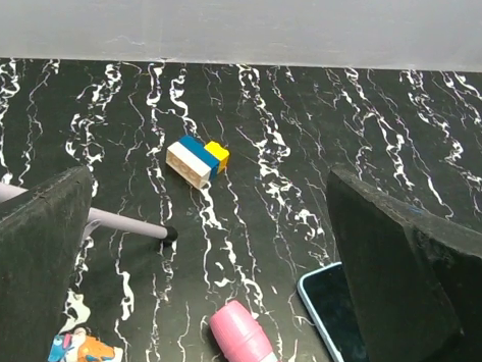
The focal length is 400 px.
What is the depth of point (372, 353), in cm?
10.9
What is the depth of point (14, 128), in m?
0.559
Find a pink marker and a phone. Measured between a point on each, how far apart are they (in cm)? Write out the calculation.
Pink marker: pixel (243, 340), depth ≈ 38.3 cm
Phone: pixel (324, 292), depth ≈ 46.0 cm
Difference across the image ≈ 10.1 cm
Depth difference = 46.0 - 38.3 = 7.7 cm
Straight-line distance = √(difference across the image² + depth difference²) = √(10.1² + 7.7²) = 12.7 cm
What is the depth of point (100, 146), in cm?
56.3
